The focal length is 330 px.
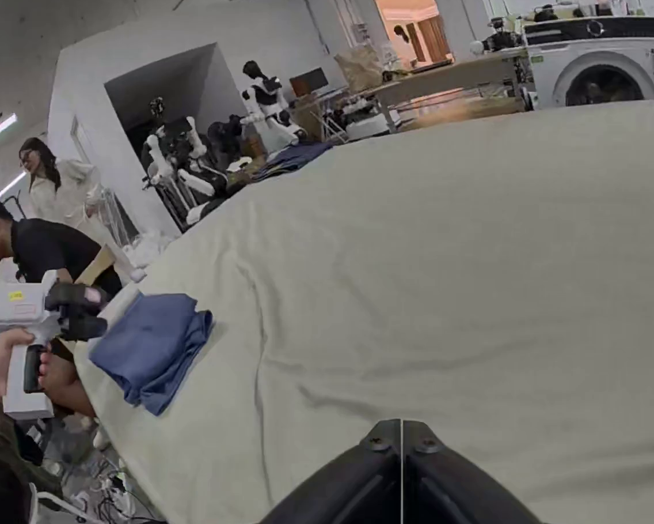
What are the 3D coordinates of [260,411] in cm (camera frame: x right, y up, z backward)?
(-6.7, -13.7, -28.5)

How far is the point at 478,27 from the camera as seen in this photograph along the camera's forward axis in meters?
4.391

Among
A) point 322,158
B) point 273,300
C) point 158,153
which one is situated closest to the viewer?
point 273,300

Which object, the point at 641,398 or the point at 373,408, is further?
the point at 373,408

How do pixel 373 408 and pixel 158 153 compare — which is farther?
pixel 158 153

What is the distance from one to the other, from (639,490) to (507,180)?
0.450 metres

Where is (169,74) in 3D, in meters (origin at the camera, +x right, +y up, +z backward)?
(-2.641, 2.914, -4.384)

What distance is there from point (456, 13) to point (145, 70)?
5.052m

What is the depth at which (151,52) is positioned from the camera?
11.765 feet

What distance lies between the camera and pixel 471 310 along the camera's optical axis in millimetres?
267

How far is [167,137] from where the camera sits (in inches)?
111.60

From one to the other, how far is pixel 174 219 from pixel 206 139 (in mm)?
1486

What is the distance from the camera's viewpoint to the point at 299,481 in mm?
210

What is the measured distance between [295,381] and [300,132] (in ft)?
12.932

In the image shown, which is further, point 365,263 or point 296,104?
point 296,104

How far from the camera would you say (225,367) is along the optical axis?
14.38 inches

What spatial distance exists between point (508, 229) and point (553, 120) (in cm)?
54.0

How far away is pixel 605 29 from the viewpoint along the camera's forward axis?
68.9 centimetres

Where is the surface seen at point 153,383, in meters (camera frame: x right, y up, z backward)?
(-0.237, -0.151, -0.383)

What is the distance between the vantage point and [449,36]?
4.744m

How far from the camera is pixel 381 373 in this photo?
258 mm

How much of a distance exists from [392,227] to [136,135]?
6453 millimetres

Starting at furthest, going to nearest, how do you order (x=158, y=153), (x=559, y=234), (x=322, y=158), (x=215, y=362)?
(x=158, y=153)
(x=322, y=158)
(x=215, y=362)
(x=559, y=234)
